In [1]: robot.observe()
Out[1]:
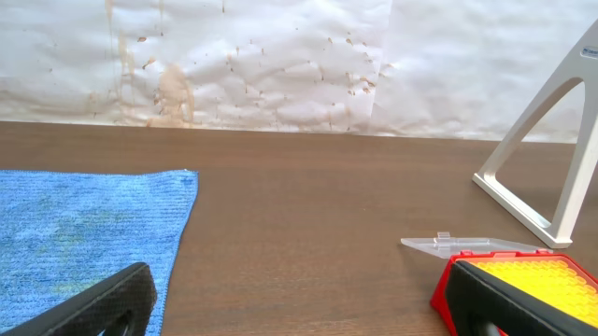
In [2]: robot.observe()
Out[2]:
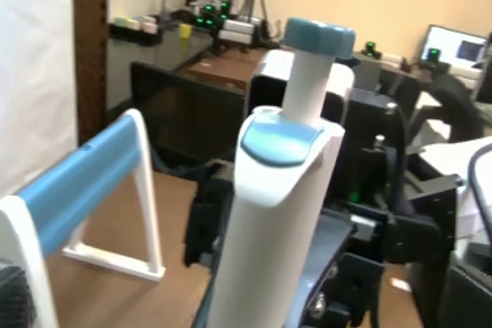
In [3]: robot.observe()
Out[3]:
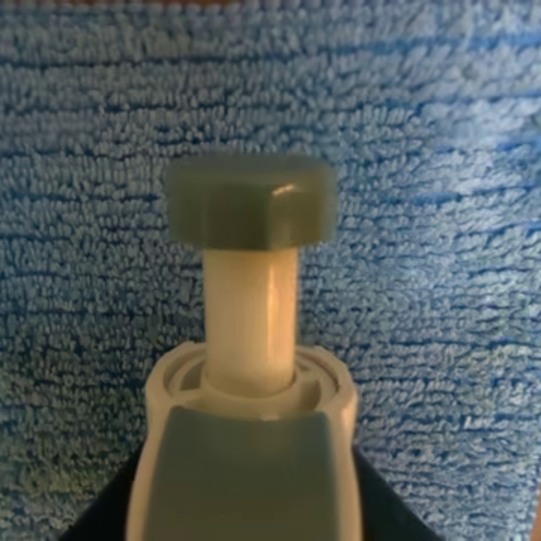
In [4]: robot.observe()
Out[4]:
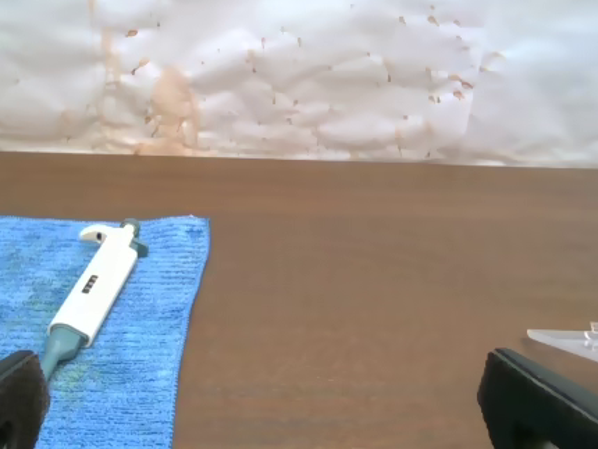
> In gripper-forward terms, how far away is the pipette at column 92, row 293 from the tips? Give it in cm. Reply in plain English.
The along-axis distance from the fingertips to the pipette at column 92, row 293 works out to 19.6 centimeters.
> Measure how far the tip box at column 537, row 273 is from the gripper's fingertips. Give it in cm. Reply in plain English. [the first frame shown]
The distance from the fingertips to the tip box at column 537, row 273 is 27.8 centimeters.
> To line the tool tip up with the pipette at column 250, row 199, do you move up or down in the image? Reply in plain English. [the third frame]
From the wrist cam's viewpoint, getting the tool on the pipette at column 250, row 199 means going up.
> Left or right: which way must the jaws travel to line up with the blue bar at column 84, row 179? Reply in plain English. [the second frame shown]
With respect to the fingers, the blue bar at column 84, row 179 is located on the left.
